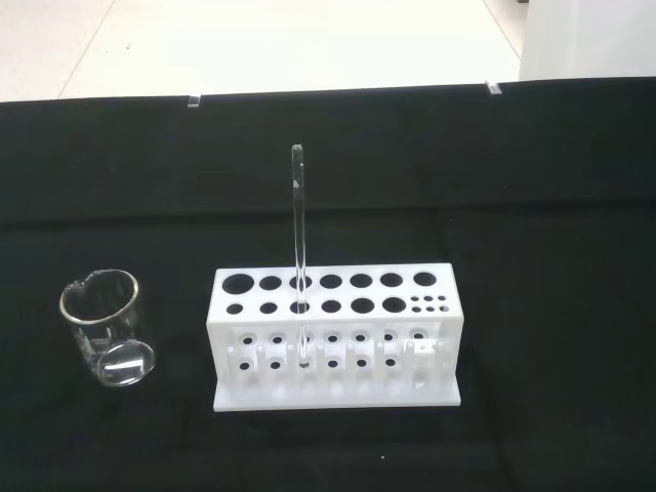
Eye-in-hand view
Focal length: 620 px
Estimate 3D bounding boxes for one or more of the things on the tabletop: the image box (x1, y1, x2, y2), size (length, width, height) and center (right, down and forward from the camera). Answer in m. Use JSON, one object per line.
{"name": "white test tube rack", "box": [207, 263, 463, 411], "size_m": [0.225, 0.098, 0.088], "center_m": [0.007, 0.086, 0.593]}
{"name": "glass beaker", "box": [59, 270, 155, 386], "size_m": [0.069, 0.067, 0.096], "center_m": [-0.206, 0.079, 0.600]}

